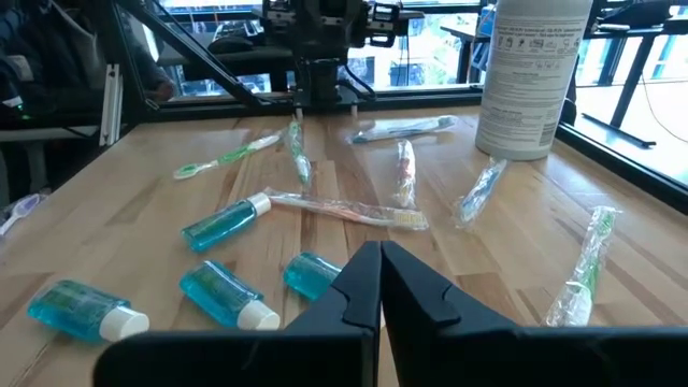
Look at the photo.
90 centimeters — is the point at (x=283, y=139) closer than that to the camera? Yes.
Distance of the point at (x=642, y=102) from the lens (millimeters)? 3221 millimeters.
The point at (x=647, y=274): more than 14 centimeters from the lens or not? Yes.
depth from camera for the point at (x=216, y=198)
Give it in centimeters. 41.6 centimeters.
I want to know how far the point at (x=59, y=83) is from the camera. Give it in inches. 39.1 inches.
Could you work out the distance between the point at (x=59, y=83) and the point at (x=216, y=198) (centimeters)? 94.8 centimeters.
